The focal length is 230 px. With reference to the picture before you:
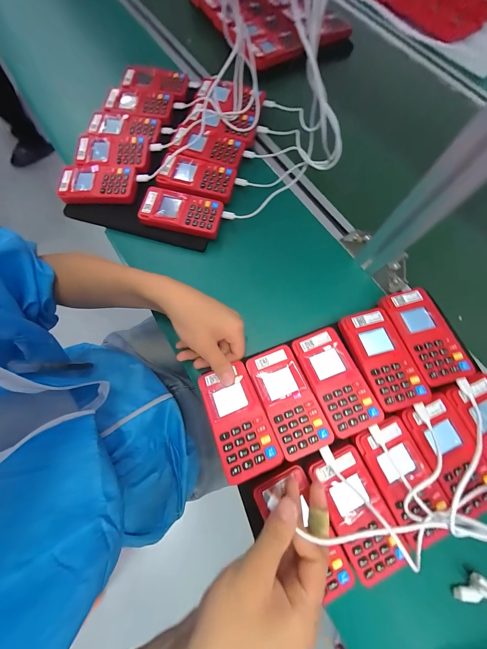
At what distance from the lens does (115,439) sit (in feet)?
1.09

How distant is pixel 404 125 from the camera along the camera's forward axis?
42.5 centimetres

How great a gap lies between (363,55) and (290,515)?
2.364 ft

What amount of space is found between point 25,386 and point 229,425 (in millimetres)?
193

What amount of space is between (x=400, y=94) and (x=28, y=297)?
26.85 inches

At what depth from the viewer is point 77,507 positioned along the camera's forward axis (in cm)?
21.2

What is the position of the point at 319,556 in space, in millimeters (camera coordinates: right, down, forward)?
(61, 186, 183)

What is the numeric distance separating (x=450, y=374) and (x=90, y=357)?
1.711 feet

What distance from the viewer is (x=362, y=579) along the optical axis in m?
0.23

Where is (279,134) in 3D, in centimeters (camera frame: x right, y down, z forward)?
(6.3, -32.9, 39.5)

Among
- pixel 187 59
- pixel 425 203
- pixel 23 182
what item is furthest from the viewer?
pixel 23 182

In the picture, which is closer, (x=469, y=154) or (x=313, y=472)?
(x=469, y=154)

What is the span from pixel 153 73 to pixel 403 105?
454mm

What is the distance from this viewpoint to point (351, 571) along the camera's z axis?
232mm

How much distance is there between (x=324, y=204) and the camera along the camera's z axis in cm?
39.2

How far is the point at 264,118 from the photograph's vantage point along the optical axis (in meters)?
0.41

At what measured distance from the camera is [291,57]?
1.419 ft

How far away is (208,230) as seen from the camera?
1.115 feet

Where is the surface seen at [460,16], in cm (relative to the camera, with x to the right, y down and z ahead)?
(45.8, -64.9, 48.1)

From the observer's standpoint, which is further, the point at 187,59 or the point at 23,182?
the point at 23,182

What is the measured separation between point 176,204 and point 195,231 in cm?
5.2

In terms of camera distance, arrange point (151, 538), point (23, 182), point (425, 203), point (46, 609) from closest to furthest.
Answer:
point (46, 609), point (425, 203), point (151, 538), point (23, 182)

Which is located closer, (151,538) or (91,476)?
(91,476)
